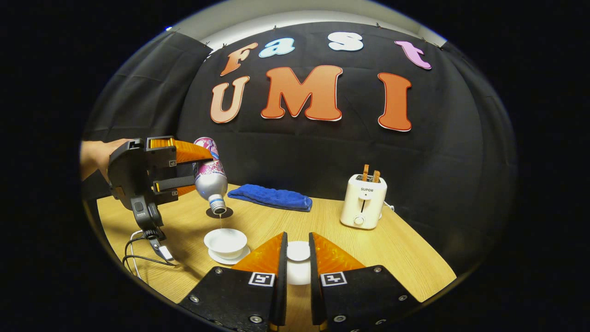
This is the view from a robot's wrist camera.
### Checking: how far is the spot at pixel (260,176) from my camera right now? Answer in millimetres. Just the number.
718

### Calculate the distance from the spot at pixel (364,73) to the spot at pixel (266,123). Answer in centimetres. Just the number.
52.1

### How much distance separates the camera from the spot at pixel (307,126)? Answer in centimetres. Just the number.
58.9

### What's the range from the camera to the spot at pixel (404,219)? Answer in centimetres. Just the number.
49.7

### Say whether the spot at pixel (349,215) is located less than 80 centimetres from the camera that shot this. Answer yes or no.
yes

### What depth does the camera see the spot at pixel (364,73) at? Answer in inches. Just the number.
17.3

